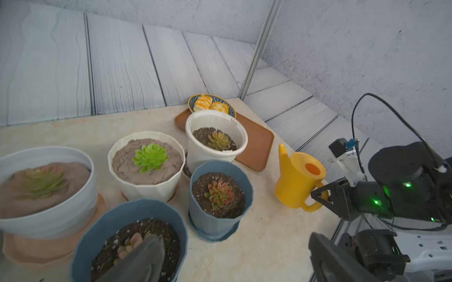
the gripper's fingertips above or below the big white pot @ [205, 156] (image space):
below
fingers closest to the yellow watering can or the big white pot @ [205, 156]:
the big white pot
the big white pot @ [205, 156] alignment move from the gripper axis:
62 mm left; 99 mm down
